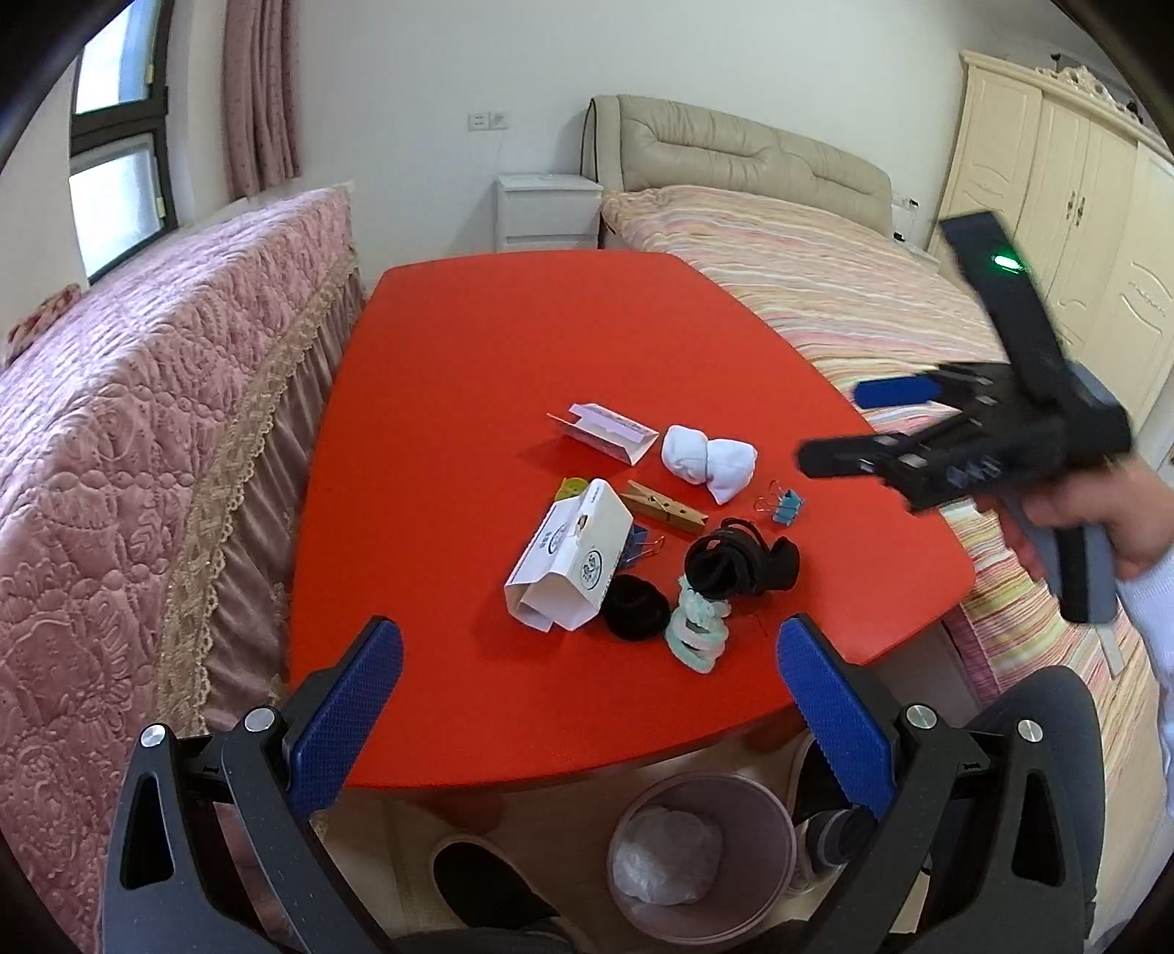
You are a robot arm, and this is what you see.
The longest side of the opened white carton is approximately 8.6 cm.
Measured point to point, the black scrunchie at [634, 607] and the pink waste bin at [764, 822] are 40.1 cm apart.
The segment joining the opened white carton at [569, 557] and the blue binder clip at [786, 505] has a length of 17.5 cm.
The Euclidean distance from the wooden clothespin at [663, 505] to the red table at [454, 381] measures 23.5 cm.
